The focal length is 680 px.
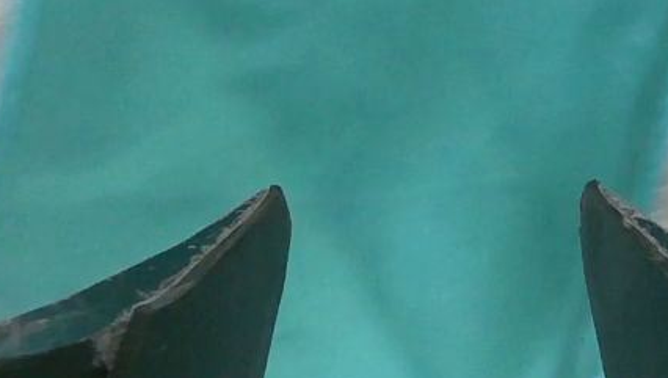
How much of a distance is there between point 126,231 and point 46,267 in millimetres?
41

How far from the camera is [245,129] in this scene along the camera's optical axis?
25.5 cm

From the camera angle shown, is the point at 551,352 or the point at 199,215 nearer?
the point at 551,352

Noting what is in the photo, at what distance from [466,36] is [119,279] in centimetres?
15.4

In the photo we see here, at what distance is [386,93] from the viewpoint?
0.23m

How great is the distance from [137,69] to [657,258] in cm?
22.0

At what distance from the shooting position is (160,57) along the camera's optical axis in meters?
0.27

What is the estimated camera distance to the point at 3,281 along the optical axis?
30.5 centimetres

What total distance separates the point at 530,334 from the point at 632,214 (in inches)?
4.66

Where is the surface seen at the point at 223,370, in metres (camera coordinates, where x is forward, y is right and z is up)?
(0.112, -0.016, -0.028)

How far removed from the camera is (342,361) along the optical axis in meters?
0.25

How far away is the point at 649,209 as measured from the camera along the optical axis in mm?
207

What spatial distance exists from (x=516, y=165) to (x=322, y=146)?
0.07 metres

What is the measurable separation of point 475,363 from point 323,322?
2.22 inches

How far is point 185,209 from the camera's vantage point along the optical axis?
0.27 meters

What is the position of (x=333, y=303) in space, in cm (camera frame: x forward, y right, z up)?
(25.1, 0.1, -4.1)

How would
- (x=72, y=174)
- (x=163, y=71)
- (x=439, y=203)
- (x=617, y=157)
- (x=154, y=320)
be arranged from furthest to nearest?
(x=72, y=174), (x=163, y=71), (x=439, y=203), (x=617, y=157), (x=154, y=320)

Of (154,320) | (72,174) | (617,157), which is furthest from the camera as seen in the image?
(72,174)

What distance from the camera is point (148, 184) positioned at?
0.899 ft

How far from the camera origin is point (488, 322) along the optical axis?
9.09 inches

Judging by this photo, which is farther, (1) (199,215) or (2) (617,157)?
(1) (199,215)

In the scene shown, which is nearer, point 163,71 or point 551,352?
point 551,352

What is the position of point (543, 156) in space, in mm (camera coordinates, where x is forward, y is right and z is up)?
(217, 69, 11)
